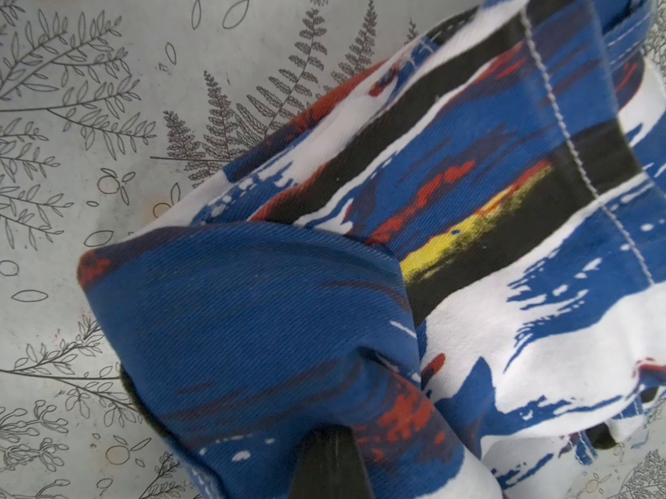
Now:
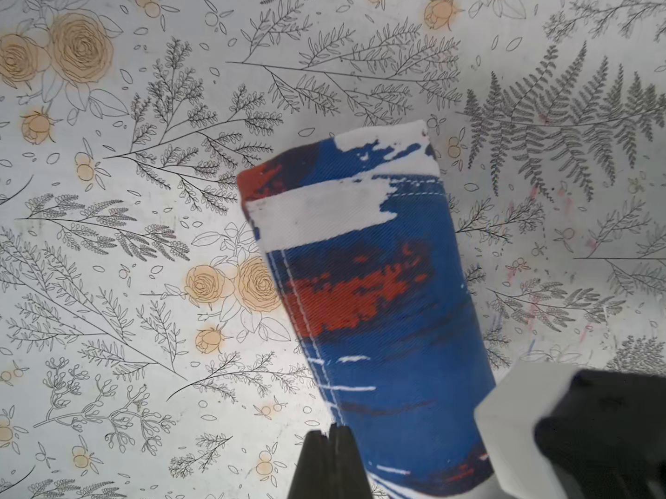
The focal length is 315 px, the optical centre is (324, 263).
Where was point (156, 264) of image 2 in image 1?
out of view
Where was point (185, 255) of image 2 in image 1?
out of view
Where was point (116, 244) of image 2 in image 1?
out of view
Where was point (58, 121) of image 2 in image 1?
out of view
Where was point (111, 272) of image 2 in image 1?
out of view
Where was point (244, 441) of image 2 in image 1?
out of view
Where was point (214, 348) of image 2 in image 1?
out of view
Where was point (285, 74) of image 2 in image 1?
out of view
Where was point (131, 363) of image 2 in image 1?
out of view
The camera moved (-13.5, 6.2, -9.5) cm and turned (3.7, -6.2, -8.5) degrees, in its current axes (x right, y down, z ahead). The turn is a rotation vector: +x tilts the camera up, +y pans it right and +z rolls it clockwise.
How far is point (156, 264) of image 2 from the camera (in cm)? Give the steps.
Same point in image 1: out of view, so can't triangulate
Depth by eye ~ 22.2 cm
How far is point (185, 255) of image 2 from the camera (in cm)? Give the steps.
Same point in image 1: out of view, so can't triangulate
Depth by eye ~ 22.2 cm
